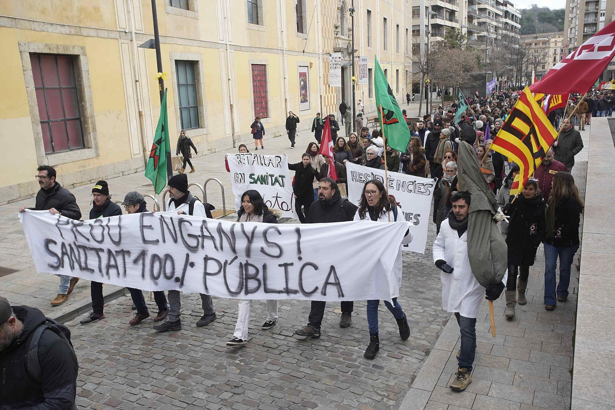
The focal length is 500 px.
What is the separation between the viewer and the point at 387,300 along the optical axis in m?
5.12

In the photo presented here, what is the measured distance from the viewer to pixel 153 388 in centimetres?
480

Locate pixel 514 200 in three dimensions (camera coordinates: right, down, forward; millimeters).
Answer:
(2311, -52, 5617)

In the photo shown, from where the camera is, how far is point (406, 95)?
59.7m

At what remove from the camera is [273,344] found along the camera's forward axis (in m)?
5.59

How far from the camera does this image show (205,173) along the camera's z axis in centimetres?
1742

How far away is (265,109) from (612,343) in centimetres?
2490

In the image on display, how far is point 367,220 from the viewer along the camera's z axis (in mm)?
5098

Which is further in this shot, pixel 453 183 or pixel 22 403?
pixel 453 183

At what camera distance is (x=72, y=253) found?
6.09 metres

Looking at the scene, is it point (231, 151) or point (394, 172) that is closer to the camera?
point (394, 172)

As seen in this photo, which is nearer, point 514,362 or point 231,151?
point 514,362

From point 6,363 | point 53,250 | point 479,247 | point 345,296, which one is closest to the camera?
point 6,363

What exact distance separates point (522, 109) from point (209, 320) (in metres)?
4.37

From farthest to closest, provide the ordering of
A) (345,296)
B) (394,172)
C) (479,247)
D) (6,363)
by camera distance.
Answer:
(394,172) → (345,296) → (479,247) → (6,363)

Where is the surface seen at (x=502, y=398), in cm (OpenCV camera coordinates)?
(167, 166, 430)

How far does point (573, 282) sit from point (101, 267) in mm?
6133

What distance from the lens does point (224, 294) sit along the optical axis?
17.7ft

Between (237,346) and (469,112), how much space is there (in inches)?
637

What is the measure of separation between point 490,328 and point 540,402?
998 mm

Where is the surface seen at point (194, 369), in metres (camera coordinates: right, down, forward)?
(-1.15, 1.67, 5.11)

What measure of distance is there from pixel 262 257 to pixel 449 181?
3390 mm

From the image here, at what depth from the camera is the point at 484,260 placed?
13.9ft
